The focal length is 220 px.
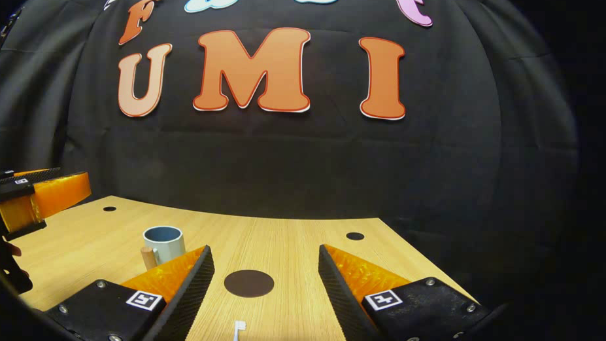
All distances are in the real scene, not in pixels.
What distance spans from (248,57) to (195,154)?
397 millimetres

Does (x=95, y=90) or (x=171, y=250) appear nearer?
(x=171, y=250)

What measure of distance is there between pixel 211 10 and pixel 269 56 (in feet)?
1.13

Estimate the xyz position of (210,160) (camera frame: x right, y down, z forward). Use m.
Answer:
(-0.295, -0.036, 0.622)

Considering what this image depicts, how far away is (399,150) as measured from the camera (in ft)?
2.03

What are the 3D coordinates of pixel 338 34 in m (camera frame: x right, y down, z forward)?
(0.136, -0.477, 0.525)

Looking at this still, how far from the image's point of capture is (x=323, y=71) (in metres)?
0.56

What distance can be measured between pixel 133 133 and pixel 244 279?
0.71 meters

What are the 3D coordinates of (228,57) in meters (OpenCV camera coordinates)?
(-0.219, -0.400, 0.537)

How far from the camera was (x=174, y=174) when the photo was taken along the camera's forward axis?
0.63m

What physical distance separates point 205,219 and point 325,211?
0.38 meters

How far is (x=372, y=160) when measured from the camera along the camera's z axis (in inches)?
24.69

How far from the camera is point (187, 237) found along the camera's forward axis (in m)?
0.44

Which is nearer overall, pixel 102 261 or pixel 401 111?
pixel 102 261

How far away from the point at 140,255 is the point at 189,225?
0.21 meters

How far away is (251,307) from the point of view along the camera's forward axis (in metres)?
0.26

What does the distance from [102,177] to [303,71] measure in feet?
3.07

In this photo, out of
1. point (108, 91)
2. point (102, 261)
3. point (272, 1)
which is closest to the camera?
point (102, 261)

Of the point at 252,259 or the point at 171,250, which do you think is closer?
the point at 171,250

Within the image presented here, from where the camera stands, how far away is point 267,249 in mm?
456

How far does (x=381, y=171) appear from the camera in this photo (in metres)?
0.64

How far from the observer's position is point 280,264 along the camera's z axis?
0.40 m

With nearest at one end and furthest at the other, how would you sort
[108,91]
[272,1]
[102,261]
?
[102,261] → [272,1] → [108,91]
